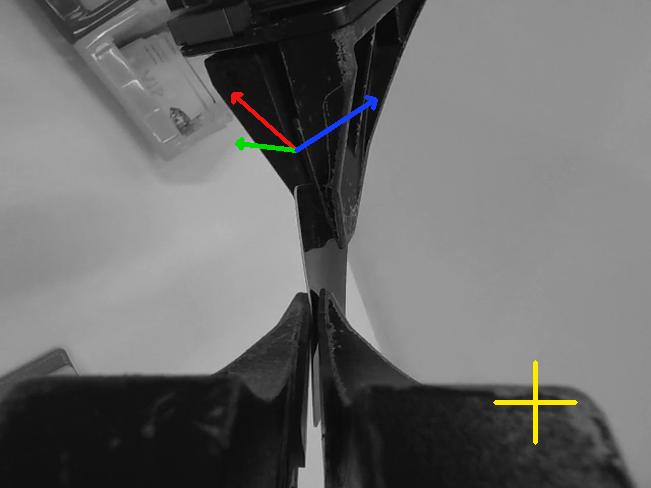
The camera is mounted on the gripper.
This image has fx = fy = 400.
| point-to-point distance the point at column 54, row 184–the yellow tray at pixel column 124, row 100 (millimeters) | 99 |
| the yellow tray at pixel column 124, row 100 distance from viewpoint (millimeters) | 357 |
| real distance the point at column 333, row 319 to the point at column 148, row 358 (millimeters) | 291 |
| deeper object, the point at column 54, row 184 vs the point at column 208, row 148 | point at column 208, row 148 |
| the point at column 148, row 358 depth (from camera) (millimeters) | 345 |
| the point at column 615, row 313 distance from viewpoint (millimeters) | 548 |
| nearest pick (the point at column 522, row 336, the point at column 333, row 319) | point at column 333, row 319 |
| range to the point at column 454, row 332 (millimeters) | 665 |
